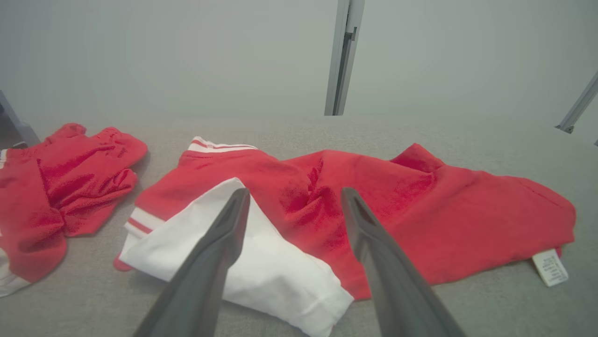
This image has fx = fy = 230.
Q1. How far away does the white sleeve at (252, 262) sit from the point where this was shot?
A1. 5.6 in

Q2. Assess if pixel (159, 149) is at a larger distance from the camera than pixel (122, 16). Write 1 for yes and 0 for no.
A2. 0

Q3. distance camera pixel (516, 86)
A3. 30.8 in

Q4. Figure out the depth difference between pixel (202, 101) and the closer pixel (380, 173)
A4. 18.1 in

Q5. So how far is pixel (516, 86) from the white sleeve at (252, 262)?
A5. 43.4 in

Q6. Tell me the distance between pixel (202, 101) and pixel (414, 146).
A6. 24.8 in

Q7. What distance is pixel (201, 133) from the camera at?
A7. 13.9 in

Q8. Say the depth of pixel (414, 146).
A8. 10.2 in

